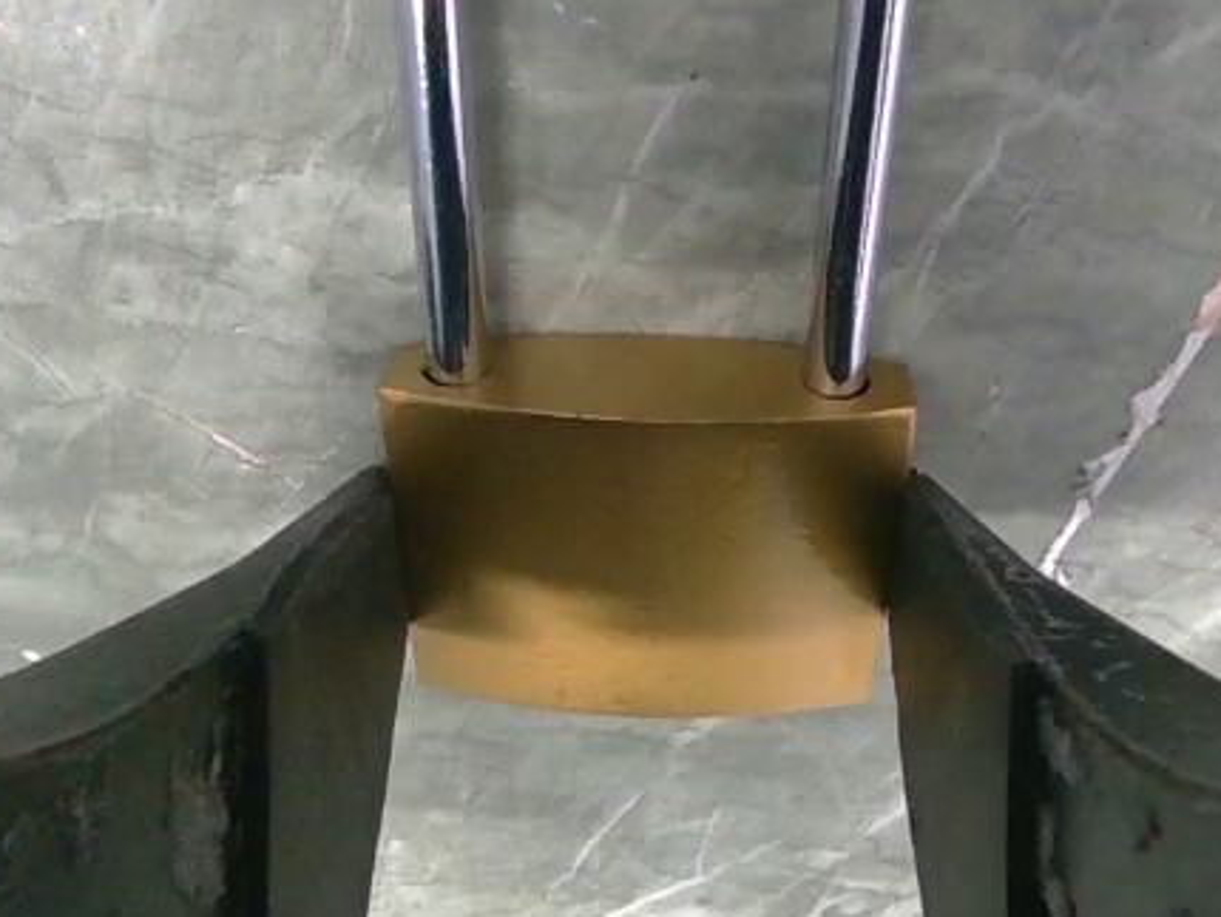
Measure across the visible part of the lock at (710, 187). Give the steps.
True span: about 4.7 cm
Opposite edges: (413, 182), (884, 190)
Apparent span = sqrt((884 - 413)^2 + (190 - 182)^2) = 471 px
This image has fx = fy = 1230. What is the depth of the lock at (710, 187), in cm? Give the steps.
Depth = focal length * true span / apparent span = 1230 * 4.7 / 471 = 12.3 cm
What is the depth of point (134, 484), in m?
0.151
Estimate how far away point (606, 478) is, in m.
0.133
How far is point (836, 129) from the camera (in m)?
0.123
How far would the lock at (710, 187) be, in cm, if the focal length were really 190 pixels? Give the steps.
Depth = focal length * true span / apparent span = 190 * 4.7 / 471 = 1.9 cm
